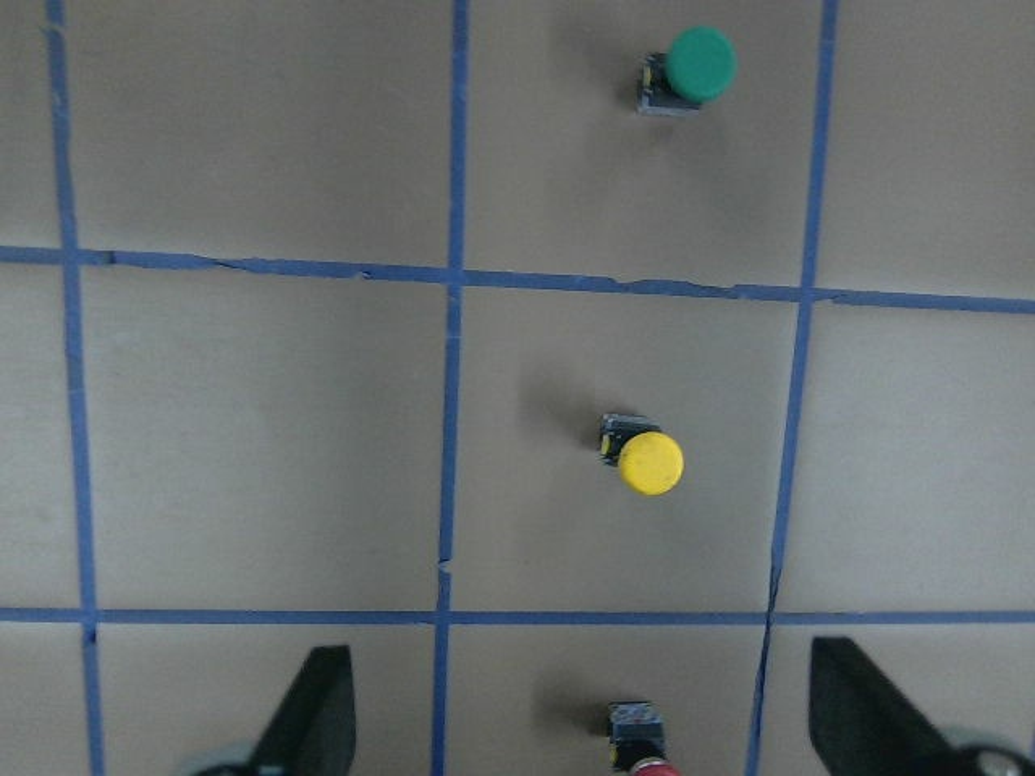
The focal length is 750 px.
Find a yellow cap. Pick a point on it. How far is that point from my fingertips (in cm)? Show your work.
Where the fingertips would meet: pixel (576, 658), depth ≈ 16.0 cm
Yellow cap: pixel (652, 456), depth ≈ 44.5 cm
Ahead = object depth - fingertip depth = 44.5 - 16.0 = 28.5 cm
Right of the fingertips ≈ 6.6 cm
Down from the fingertips ≈ -1.7 cm
Straight-line distance = sqrt(ahead^2 + right^2 + down^2) = sqrt(28.5^2 + 6.6^2 + (-1.7)^2) = 29.3 cm
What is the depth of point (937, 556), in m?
0.56
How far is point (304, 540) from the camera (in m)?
0.52
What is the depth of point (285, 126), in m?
0.47
